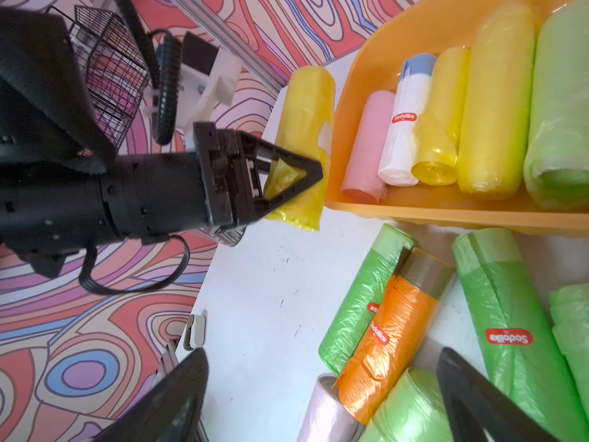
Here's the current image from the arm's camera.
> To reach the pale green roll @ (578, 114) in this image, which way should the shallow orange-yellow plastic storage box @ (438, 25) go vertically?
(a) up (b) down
b
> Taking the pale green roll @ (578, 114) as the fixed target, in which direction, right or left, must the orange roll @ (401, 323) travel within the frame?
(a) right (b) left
a
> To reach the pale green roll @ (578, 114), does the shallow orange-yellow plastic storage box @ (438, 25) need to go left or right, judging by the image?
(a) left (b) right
b
